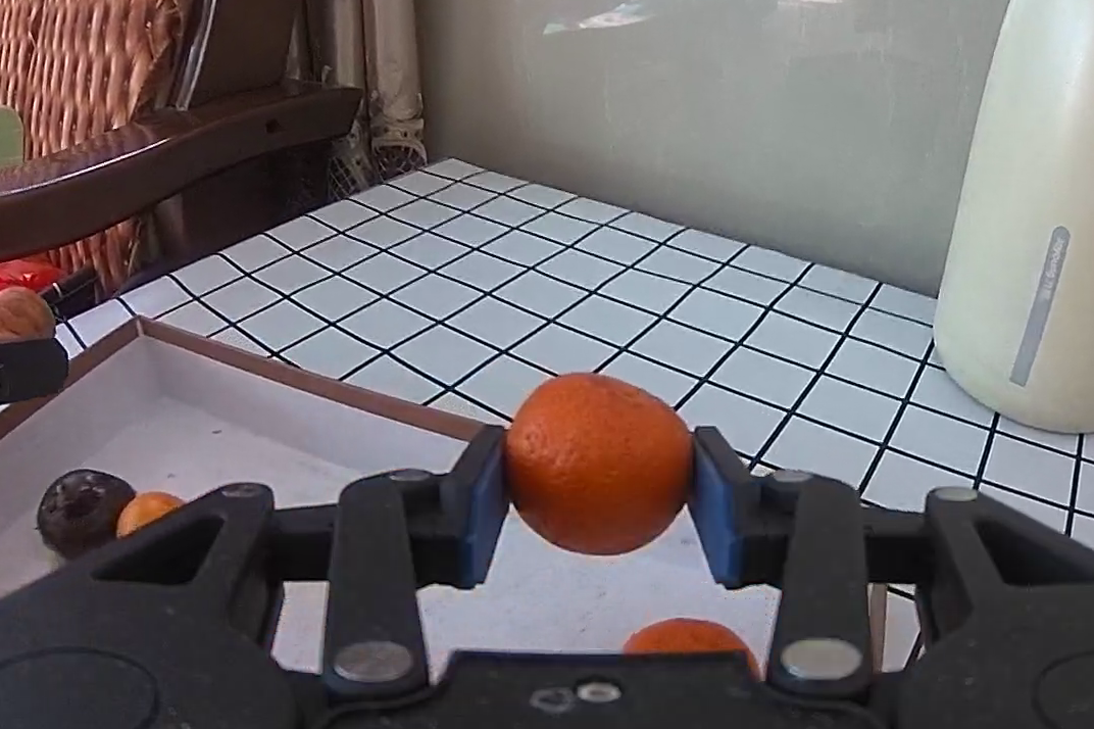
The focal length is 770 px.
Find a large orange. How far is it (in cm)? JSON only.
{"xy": [598, 456], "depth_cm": 12.4}
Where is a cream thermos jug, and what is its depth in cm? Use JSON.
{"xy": [1091, 176], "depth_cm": 27.4}
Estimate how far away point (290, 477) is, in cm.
29.0
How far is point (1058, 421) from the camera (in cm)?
31.5
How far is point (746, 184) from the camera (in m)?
0.534
